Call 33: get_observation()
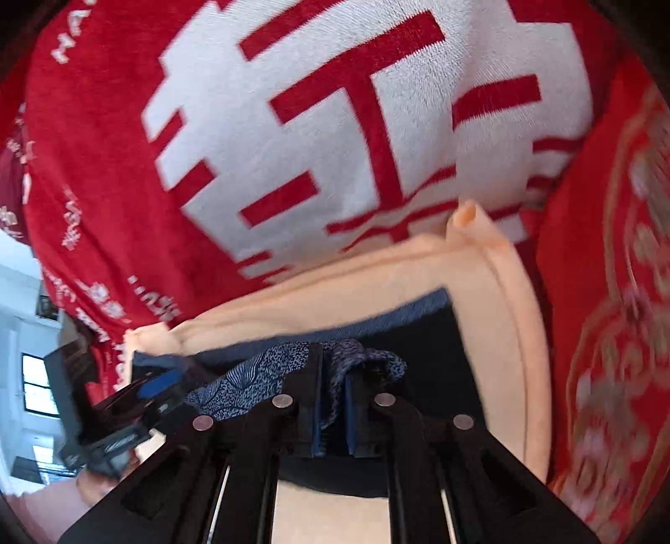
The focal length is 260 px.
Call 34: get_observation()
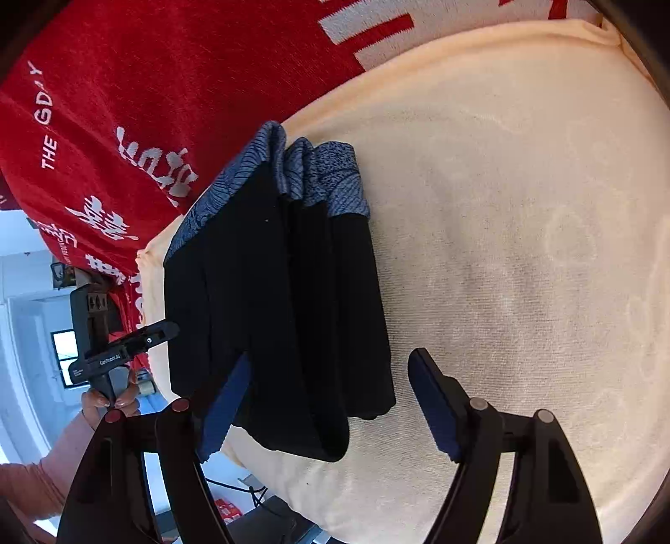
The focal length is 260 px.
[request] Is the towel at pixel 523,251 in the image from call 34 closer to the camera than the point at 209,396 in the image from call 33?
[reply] yes
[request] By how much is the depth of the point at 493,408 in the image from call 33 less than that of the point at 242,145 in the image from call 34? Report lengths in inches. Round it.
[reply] 2 inches
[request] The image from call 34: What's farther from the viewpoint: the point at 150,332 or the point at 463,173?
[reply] the point at 150,332
